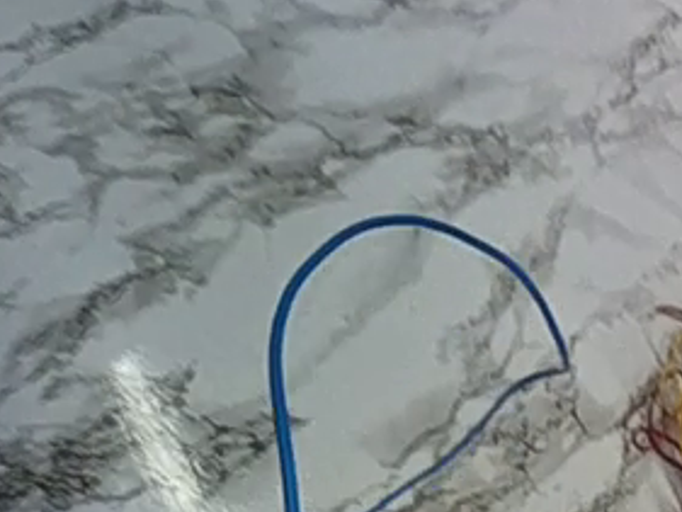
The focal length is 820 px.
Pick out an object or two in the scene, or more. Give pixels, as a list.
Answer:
- single blue cable (324, 323)

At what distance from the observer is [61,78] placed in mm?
422

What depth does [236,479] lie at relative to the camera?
353 mm

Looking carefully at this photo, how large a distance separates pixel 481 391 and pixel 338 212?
11.6cm

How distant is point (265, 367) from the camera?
37.7cm

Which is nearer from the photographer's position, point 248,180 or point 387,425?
point 387,425

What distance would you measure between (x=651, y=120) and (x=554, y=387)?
0.654 feet

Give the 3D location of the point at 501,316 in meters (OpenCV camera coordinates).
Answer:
(0.082, 0.031, 0.413)

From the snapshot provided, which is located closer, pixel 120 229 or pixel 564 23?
pixel 120 229

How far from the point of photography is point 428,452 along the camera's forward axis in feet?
1.23

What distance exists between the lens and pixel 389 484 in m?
0.37

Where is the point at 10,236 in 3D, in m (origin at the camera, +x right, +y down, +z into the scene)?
(-0.161, -0.008, 0.378)

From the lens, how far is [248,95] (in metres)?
0.44

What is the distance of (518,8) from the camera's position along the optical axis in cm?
51.4

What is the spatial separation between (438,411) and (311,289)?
0.278ft

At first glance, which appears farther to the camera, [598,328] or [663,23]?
[663,23]

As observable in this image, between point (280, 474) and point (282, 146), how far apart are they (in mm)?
172

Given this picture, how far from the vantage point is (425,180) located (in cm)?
44.1
